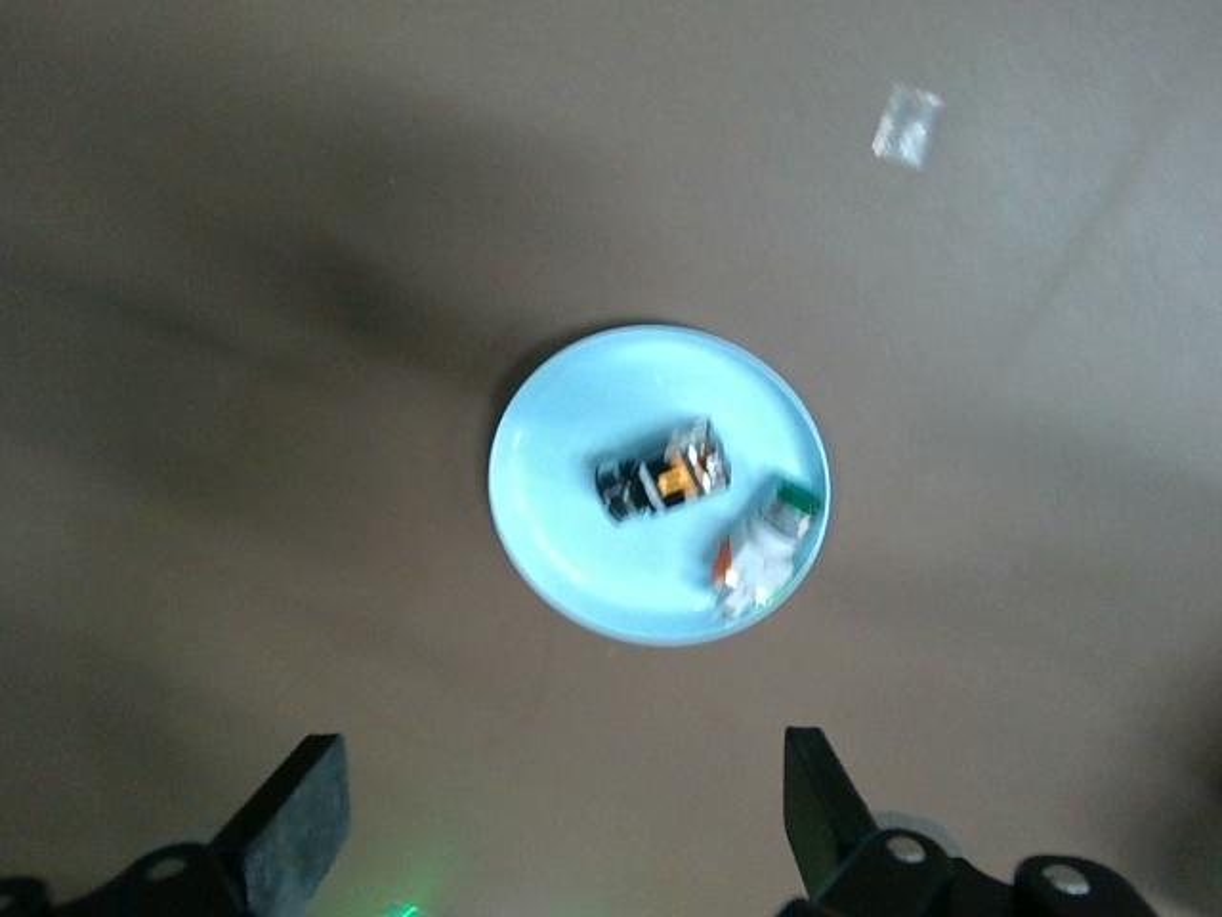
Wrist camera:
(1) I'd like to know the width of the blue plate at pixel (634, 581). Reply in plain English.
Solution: The blue plate at pixel (634, 581) is approximately 18.5 centimeters in width.
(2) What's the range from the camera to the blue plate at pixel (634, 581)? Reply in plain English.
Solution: Along the camera's viewing axis, the blue plate at pixel (634, 581) is 43.8 centimeters out.
